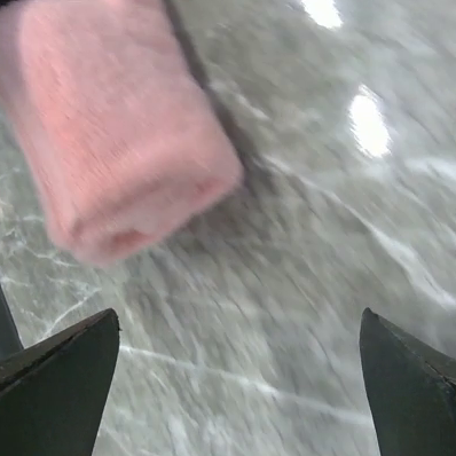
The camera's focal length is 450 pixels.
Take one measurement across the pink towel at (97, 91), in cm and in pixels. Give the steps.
True size ≈ 7.6 cm
Opposite edges: (18, 136), (178, 46)
Size in the image = √((178 − 18)² + (136 − 46)²) = 184 px
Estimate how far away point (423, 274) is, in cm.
16.6
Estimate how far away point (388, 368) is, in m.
0.116
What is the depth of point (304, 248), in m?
0.195
